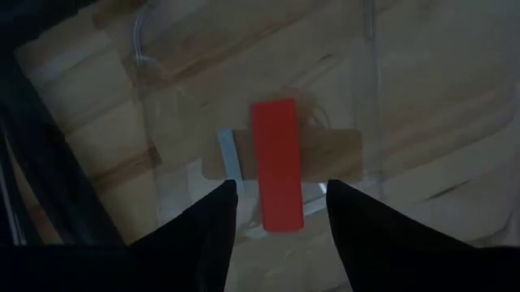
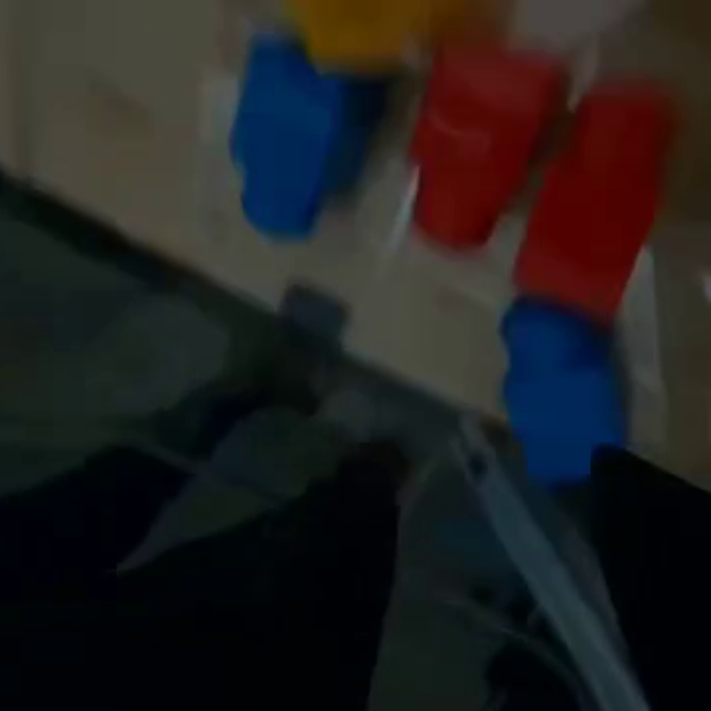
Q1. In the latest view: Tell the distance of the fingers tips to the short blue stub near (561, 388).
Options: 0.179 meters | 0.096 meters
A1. 0.096 meters

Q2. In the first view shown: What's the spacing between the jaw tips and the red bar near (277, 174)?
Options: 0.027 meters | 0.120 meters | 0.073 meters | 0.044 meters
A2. 0.044 meters

